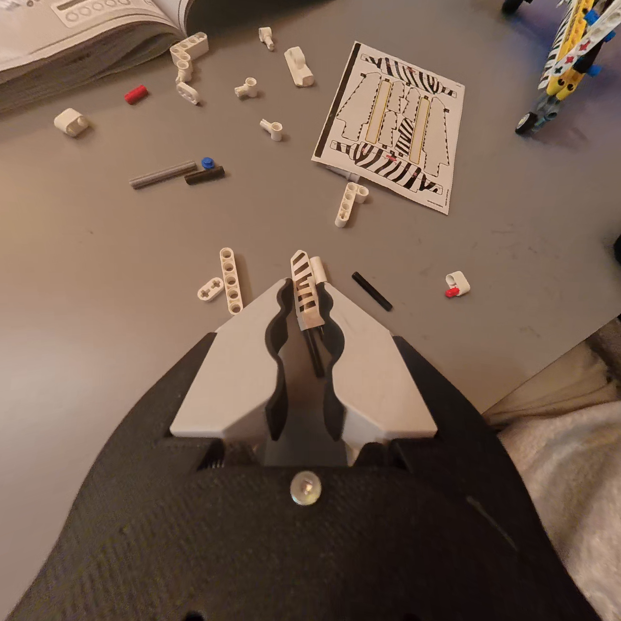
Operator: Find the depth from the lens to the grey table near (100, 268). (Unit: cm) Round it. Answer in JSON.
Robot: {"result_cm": 14}
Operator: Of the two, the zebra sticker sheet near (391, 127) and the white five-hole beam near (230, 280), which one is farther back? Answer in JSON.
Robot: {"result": "zebra sticker sheet"}
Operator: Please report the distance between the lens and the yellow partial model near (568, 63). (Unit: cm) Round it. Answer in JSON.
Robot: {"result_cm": 17}
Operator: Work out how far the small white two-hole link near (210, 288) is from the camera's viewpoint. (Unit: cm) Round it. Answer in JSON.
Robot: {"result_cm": 14}
